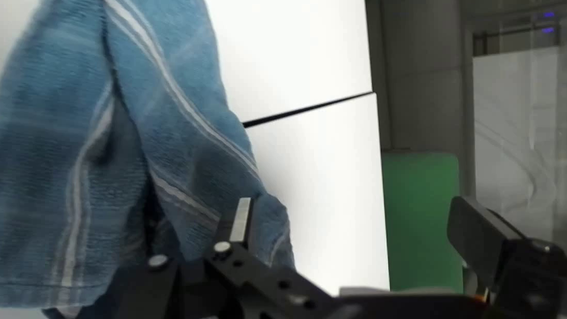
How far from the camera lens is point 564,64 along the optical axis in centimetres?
168.0

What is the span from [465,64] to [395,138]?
0.38 meters

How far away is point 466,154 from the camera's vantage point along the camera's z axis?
1.46 m

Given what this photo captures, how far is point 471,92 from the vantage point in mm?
1391

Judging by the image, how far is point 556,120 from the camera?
68.35 inches

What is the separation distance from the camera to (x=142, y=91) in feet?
0.66

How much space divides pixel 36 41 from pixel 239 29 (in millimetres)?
183

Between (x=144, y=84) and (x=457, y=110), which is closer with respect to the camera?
(x=144, y=84)

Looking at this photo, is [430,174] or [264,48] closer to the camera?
[264,48]

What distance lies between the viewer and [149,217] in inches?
8.01

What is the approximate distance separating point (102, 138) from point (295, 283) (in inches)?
6.00

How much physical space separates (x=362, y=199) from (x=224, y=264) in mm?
454

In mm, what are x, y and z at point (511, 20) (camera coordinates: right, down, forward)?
(1214, -740, 1915)

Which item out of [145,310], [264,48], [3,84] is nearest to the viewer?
[145,310]

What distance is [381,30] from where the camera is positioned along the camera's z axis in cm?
141.9

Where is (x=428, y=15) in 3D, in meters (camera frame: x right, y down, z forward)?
(0.540, -0.536, 1.334)

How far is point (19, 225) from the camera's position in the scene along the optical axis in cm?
17.7

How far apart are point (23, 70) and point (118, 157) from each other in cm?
6.0

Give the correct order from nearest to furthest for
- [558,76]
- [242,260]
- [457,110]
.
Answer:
[242,260] → [457,110] → [558,76]

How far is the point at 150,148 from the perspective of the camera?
0.19 meters

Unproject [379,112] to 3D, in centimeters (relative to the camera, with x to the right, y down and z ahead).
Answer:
(39.7, -19.6, 147.3)

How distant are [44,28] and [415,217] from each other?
2.973 ft
